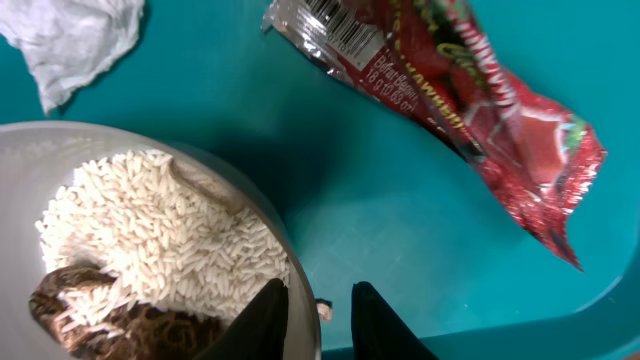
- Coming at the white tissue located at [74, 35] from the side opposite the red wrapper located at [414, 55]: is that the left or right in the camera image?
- left
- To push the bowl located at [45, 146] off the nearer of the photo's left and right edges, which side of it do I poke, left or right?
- right
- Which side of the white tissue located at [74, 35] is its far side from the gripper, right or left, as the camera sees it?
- left
